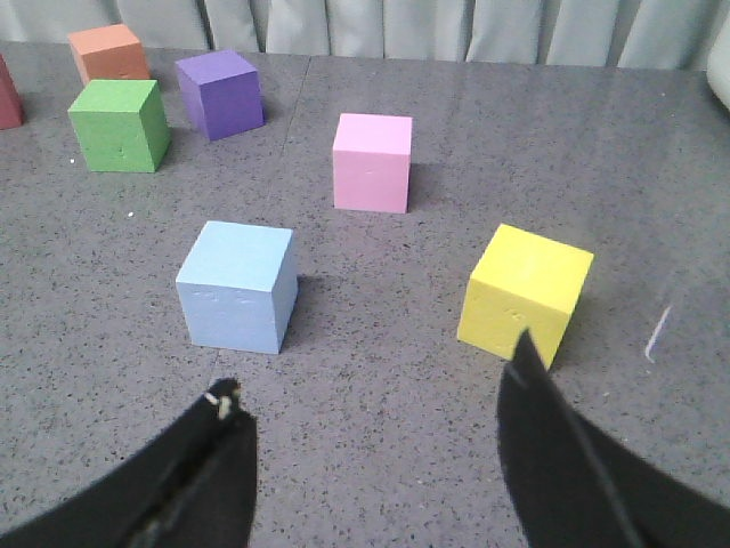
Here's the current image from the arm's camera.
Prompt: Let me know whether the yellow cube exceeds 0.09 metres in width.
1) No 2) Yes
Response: 1

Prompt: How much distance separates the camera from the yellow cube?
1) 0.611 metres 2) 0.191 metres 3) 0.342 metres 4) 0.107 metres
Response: 3

